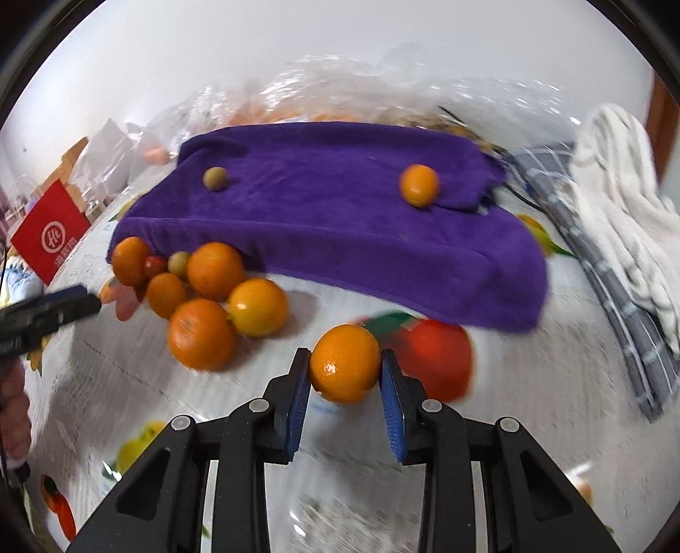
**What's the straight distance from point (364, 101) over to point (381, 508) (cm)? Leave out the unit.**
39.8

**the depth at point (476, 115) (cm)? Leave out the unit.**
24.1

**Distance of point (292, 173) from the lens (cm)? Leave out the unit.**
25.4

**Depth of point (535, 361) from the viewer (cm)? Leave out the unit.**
12.5

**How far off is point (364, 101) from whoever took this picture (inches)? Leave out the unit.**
11.0

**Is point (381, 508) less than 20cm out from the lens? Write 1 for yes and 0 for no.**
1

